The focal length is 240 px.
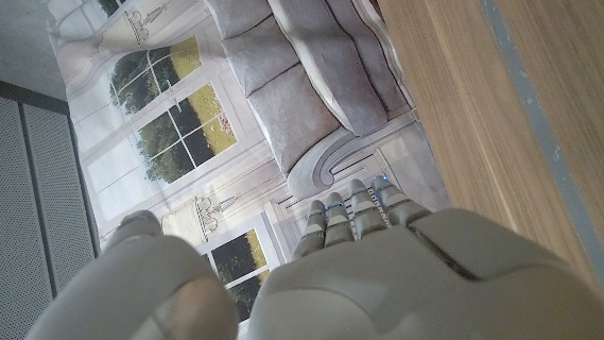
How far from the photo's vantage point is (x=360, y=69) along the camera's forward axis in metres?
0.532

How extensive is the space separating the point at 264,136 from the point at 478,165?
41.4 centimetres

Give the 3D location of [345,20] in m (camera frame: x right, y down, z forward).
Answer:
(0.102, -0.319, 0.572)

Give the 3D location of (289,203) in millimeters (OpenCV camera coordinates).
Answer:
(-29, 71, 527)

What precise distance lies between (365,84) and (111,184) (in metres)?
0.683

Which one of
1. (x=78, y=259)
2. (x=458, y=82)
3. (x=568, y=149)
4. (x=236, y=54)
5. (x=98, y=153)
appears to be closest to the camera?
(x=568, y=149)

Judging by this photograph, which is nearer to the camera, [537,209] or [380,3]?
[537,209]

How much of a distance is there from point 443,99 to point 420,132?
4.90 inches

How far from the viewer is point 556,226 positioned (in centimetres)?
23.1

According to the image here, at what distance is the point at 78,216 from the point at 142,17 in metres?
1.005

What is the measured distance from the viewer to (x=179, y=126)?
0.596 metres

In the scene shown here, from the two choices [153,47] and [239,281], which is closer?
[239,281]

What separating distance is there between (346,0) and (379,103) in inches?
9.94

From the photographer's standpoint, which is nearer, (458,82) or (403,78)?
(458,82)

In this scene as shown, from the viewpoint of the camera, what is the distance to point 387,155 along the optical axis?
50.7cm

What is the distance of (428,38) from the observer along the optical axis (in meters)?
0.377

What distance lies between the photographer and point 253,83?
0.561m

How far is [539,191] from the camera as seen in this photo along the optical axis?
0.241m

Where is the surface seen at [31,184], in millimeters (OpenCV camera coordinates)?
(-1213, 62, 1062)

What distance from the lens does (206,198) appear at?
0.581m

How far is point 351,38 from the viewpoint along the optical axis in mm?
544

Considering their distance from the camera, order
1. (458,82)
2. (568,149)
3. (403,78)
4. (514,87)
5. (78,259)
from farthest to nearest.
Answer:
(78,259), (403,78), (458,82), (514,87), (568,149)

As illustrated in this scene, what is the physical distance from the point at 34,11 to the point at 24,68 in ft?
1.079
